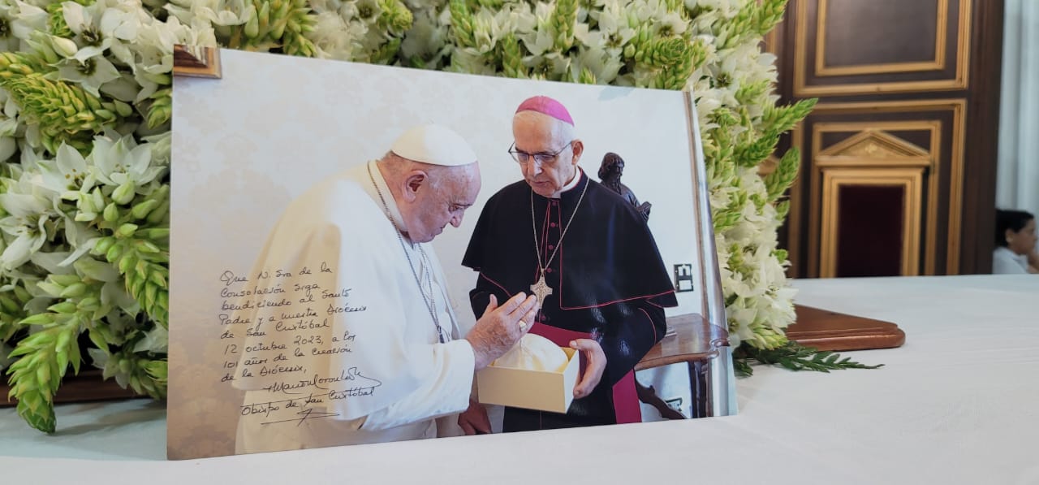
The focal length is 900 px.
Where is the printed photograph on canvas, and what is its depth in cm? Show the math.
Pixel: (433, 258)
Edges: (171, 250), (716, 266)
Apparent size = sqrt((716 - 171)^2 + (266 - 250)^2) = 545 px
Physical size: about 33.5 cm
Distance from the camera = focal length * physical size / apparent size = 900 * 33.5 / 545 = 55.3 cm
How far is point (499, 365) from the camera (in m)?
0.554
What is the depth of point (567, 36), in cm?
66.7
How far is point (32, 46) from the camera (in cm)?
56.3
